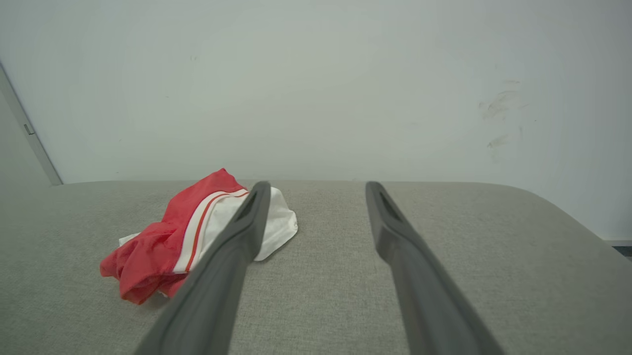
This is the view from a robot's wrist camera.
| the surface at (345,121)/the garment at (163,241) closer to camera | garment at (163,241) |
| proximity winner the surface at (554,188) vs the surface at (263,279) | surface at (263,279) |
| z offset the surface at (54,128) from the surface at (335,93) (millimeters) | 147 |
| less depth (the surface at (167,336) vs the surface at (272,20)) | surface at (167,336) |
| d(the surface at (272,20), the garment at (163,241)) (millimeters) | 520 |
